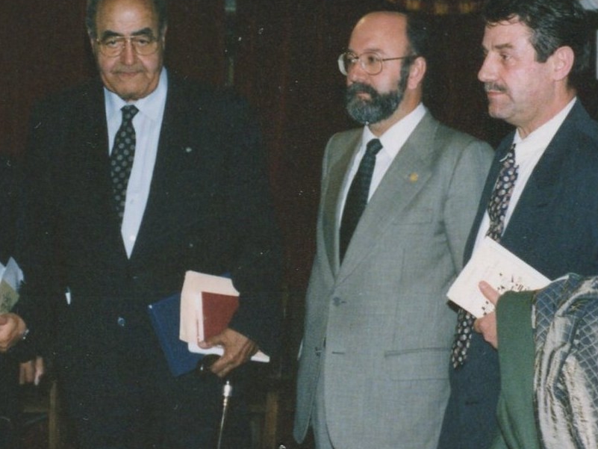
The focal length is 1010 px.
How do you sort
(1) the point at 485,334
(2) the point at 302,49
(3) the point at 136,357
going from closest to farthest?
(1) the point at 485,334, (3) the point at 136,357, (2) the point at 302,49

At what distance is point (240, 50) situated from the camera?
511 centimetres

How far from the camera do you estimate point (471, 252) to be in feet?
8.05

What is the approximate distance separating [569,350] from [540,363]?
0.06m

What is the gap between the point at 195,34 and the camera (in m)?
4.95

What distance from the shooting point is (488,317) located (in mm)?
2137

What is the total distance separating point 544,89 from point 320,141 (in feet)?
9.68

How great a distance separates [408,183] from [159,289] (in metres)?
0.71

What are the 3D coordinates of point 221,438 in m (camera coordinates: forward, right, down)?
(2.67, -0.21, 0.57)

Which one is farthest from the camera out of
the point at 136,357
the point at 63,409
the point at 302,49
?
the point at 302,49

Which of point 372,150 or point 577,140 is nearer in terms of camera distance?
point 577,140

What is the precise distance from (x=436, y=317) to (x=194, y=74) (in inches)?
107

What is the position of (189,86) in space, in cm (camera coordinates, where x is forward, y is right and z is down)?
(280, -31, -38)

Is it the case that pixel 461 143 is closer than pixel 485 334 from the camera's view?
No

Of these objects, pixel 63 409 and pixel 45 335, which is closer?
pixel 45 335

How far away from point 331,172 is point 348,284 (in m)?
0.40

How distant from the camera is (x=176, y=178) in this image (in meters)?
2.69

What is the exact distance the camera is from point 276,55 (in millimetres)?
5114

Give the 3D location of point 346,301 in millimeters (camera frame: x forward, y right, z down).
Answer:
(2621, 122, 197)

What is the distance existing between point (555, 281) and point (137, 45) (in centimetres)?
130

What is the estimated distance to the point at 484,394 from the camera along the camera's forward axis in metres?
2.28

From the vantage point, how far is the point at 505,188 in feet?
7.59

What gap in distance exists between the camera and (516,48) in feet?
7.39
